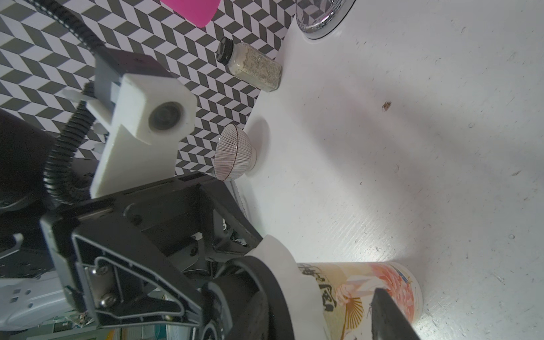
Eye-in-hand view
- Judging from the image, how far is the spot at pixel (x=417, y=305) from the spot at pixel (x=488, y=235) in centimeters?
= 8.0
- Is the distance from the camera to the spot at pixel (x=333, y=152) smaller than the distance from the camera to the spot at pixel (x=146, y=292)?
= no
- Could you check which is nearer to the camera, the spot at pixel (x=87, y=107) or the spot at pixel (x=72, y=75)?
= spot at pixel (x=87, y=107)
